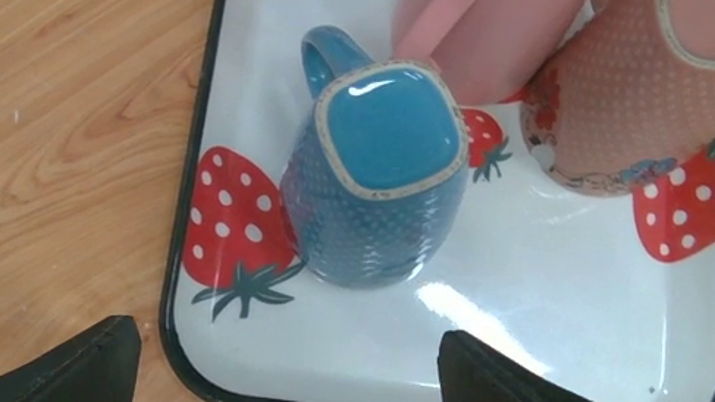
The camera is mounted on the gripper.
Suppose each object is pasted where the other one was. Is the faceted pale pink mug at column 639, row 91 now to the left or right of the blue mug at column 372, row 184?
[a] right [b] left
b
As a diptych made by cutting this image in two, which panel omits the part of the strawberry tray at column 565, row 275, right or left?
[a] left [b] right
a
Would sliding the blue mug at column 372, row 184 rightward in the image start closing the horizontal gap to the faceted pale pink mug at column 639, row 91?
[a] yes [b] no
a
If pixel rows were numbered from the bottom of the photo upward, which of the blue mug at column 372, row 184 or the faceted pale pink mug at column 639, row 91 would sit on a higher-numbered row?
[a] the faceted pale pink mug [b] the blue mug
a
